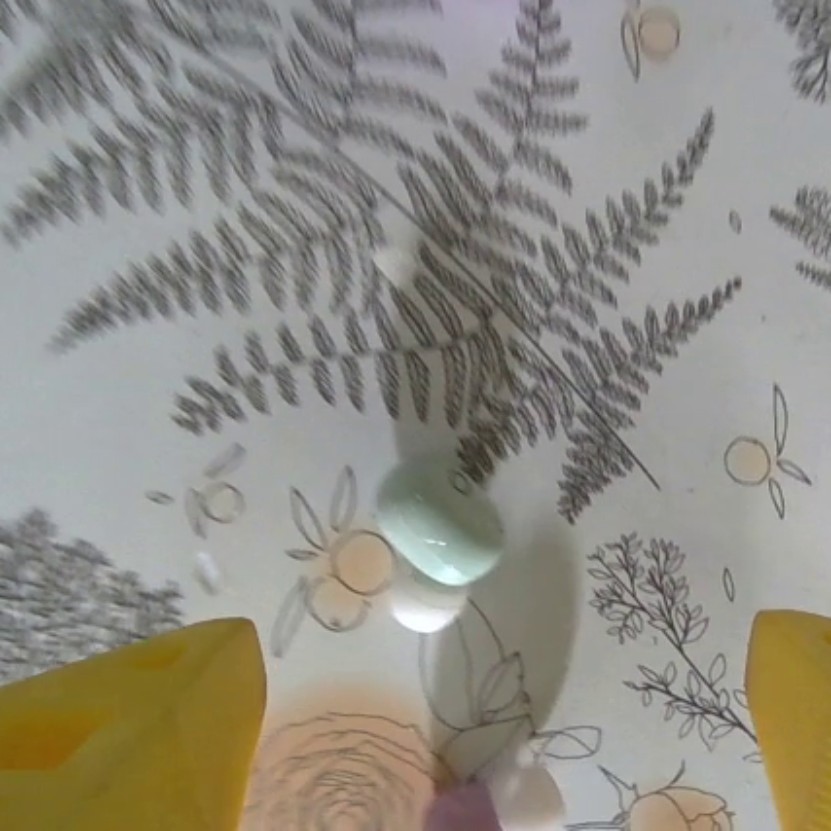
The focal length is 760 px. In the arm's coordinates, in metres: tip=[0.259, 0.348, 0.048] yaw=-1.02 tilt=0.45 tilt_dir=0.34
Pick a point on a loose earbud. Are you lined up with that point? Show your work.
Loose earbud: at (438, 528)
Going straight down, the gripper lands at: (485, 582)
Offset right in the picture ≈ -0.007 m
Offset up in the picture ≈ 0.009 m
Picture right, in the arm's axes = (cos(yaw), sin(yaw)) = (cos(-1.02), sin(-1.02)) = (0.523, -0.852)
Picture up, in the arm's axes = (-sin(yaw), cos(yaw)) = (0.852, 0.523)
Move = offset right × picture right + offset up × picture up = -0.007 × (0.523, -0.852) + 0.009 × (0.852, 0.523) = (0.004, 0.011) m
Target = tip + move = (0.259, 0.348) + (0.004, 0.011) = (0.263, 0.359) m
Length of the move = √(0.004² + 0.011²) = 0.012 m
Lined up (within 0.02 m)? 0.012 < 0.02, so yes
